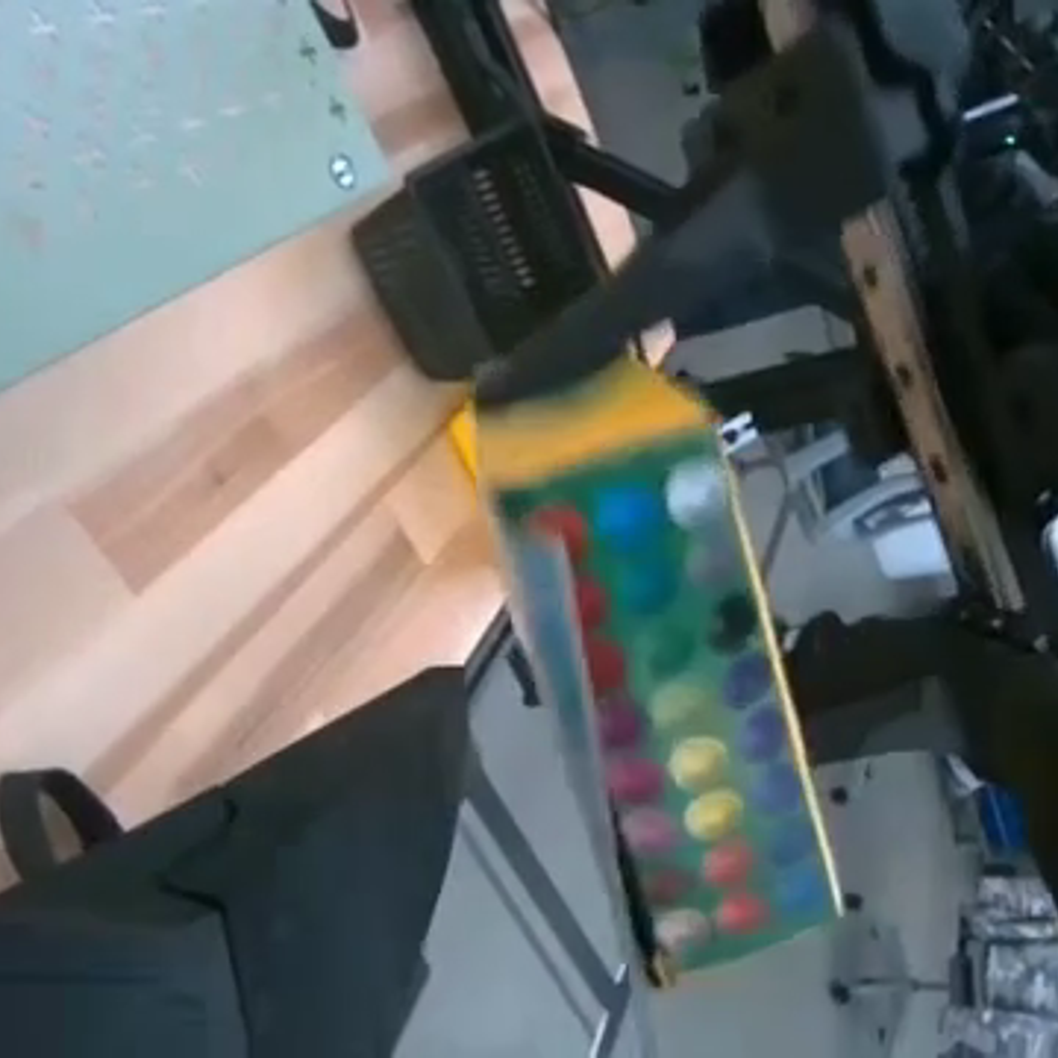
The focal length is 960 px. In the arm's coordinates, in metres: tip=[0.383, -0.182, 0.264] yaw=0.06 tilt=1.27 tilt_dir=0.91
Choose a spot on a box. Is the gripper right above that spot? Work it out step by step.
Box: at (653, 706)
Where the gripper would land: (704, 709)
Gap right in the image: about -0.002 m
Gap up in the image: about 0.000 m
Image right, in the arm's axes = (cos(yaw), sin(yaw)) = (cos(0.06), sin(0.06)) = (0.998, 0.060)
Image up, in the arm's axes = (-sin(yaw), cos(yaw)) = (-0.060, 0.998)
Move = gap right * image right + gap up * image up = -0.002 * (0.998, 0.060) + 0.000 * (-0.060, 0.998) = (-0.002, 0.000) m
New position = tip + move = (0.383, -0.182) + (-0.002, 0.000) = (0.381, -0.182) m
Distance to move = sqrt((-0.002)^2 + 0.000^2) = 0.002 m
Lined up (within 0.02 m)? 0.002 < 0.02, so yes
